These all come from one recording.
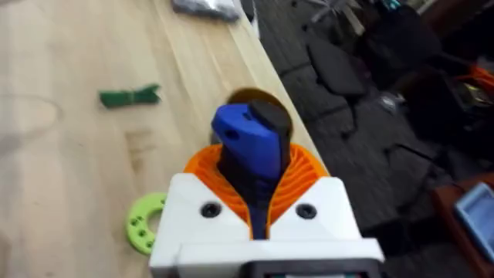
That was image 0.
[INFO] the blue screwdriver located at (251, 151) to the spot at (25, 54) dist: 50.9 centimeters.
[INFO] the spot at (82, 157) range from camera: 42.3 centimeters.
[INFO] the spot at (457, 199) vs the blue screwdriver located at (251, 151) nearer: The blue screwdriver located at (251, 151).
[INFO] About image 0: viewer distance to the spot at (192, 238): 11.9 centimeters.
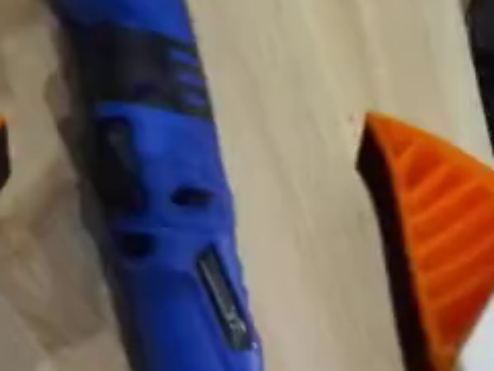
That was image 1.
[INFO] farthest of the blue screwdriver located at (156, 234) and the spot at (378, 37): The spot at (378, 37).
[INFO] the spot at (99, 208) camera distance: 27.8 centimeters.
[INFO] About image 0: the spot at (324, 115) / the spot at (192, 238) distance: 226.1 centimeters.
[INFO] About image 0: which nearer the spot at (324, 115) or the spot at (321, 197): The spot at (321, 197).
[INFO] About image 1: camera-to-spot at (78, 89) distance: 26.0 centimeters.
